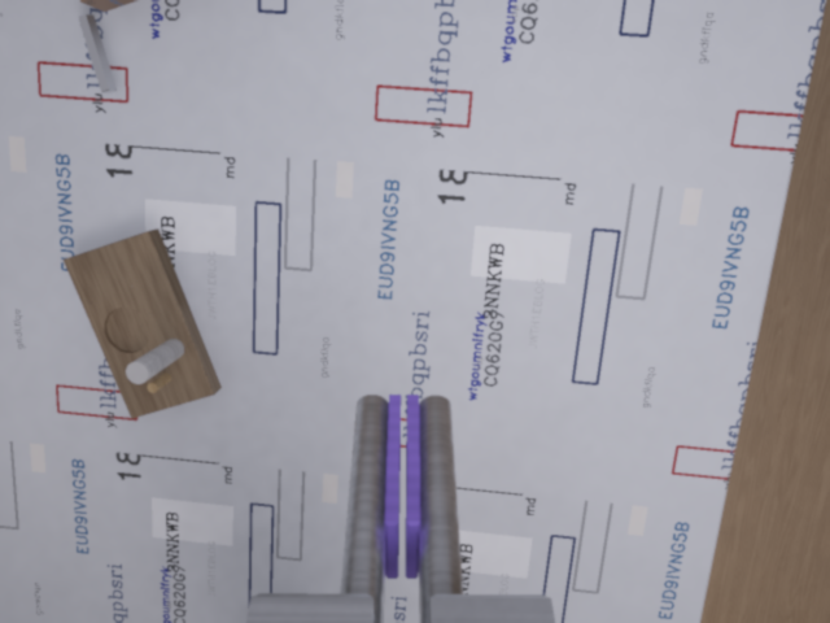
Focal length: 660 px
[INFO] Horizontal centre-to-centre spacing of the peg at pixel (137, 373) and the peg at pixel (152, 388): 0.8 inches
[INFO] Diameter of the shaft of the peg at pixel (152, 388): 0.2 inches
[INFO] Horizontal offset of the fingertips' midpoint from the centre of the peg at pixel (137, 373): 6.6 inches
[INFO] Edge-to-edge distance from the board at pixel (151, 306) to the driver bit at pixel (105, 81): 3.1 inches
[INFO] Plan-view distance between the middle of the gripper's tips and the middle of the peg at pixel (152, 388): 7.1 inches
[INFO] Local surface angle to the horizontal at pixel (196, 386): 0 deg
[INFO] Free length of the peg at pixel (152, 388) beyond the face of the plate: 0.7 inches
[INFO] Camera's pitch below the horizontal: 76 deg
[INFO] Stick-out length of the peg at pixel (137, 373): 1.8 inches
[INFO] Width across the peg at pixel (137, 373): 0.5 inches
